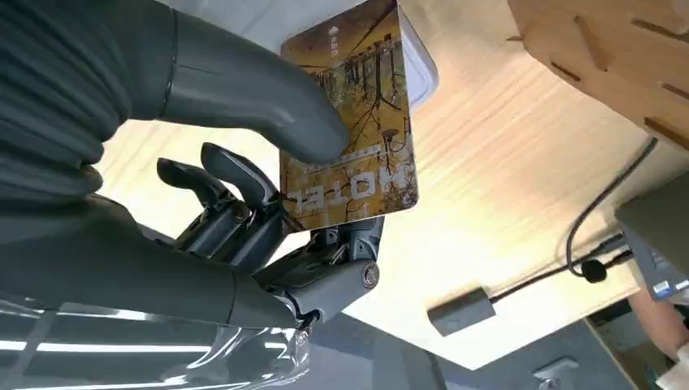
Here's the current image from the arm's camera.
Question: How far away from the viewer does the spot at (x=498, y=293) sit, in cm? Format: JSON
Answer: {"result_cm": 41.4}

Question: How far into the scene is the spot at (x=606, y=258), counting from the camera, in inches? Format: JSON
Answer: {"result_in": 15.6}

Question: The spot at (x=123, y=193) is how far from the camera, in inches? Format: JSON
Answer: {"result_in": 10.5}

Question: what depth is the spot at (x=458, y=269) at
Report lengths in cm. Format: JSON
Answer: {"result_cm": 37.0}

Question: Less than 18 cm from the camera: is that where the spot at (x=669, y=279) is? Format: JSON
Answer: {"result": false}

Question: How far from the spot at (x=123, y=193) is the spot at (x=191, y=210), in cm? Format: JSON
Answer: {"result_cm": 5.0}

